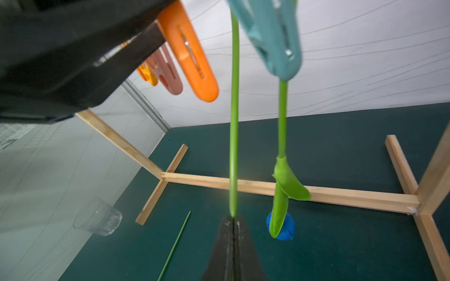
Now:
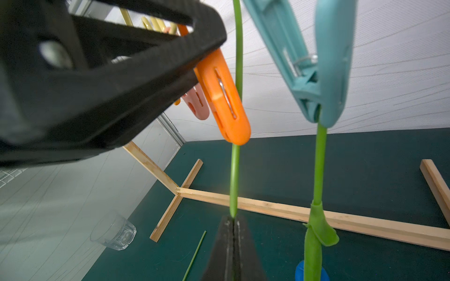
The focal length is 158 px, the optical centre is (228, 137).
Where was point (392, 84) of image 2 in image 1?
[365, 64]
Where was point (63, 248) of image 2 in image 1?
[46, 237]
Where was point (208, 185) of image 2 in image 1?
[193, 169]
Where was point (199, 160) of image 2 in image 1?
[184, 145]
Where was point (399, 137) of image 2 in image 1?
[370, 116]
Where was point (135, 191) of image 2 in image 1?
[119, 178]
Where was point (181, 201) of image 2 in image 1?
[167, 185]
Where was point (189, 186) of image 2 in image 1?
[174, 170]
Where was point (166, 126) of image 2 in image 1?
[149, 112]
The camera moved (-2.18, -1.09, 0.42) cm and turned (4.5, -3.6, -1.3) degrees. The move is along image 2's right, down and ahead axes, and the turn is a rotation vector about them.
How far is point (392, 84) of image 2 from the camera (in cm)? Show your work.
Match in image 1: (365, 64)
Lens distortion: small, but non-square pixels can throw off triangulation
Estimated depth ≈ 34.6 cm
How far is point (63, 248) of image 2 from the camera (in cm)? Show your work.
Match in image 1: (46, 237)
Lens distortion: small, but non-square pixels can throw off triangulation
Estimated depth ≈ 49.5 cm
